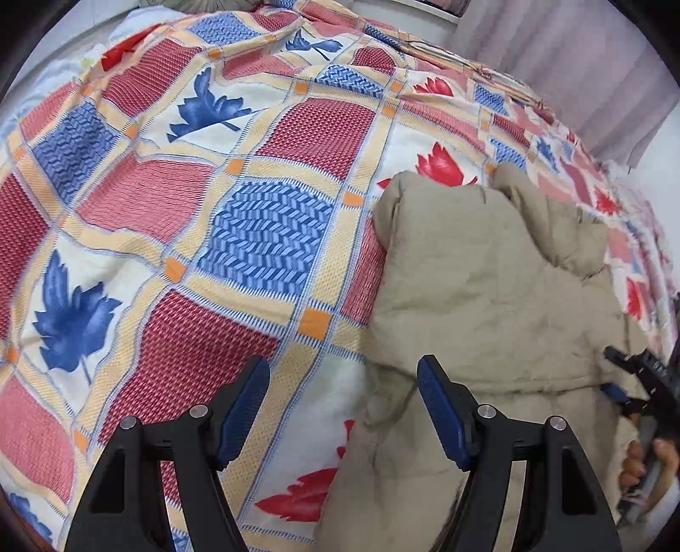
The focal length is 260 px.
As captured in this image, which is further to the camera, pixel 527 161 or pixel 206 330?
pixel 527 161

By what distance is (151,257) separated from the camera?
16.6cm

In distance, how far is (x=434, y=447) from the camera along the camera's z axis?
0.450ft

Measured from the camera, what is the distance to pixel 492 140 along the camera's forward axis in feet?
1.14

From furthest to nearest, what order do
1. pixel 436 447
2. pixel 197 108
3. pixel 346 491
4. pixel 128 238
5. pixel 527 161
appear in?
pixel 527 161
pixel 197 108
pixel 128 238
pixel 436 447
pixel 346 491

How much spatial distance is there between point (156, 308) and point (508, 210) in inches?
13.82

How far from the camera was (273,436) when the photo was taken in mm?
143

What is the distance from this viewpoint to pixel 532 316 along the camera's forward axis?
0.19 metres

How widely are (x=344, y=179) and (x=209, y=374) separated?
0.641 ft

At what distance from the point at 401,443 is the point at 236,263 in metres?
0.16

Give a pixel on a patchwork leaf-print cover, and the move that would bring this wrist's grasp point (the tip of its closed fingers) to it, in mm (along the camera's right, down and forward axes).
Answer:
(191, 191), offset (-132, -122, 61)

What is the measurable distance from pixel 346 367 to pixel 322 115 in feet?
0.87

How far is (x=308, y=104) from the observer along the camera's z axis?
25.5cm

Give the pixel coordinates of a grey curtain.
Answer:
[574,55]

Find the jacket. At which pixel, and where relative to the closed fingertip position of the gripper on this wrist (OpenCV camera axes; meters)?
(489,289), offset (0.112, -0.036, 0.049)

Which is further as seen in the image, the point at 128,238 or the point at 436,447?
the point at 128,238

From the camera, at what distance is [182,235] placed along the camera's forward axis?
0.18 meters

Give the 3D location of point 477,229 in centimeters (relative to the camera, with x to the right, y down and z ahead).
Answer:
(11.2, -5.2, 19.6)

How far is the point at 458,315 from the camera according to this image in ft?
0.54

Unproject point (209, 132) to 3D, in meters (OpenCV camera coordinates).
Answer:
(-0.140, -0.168, 0.215)
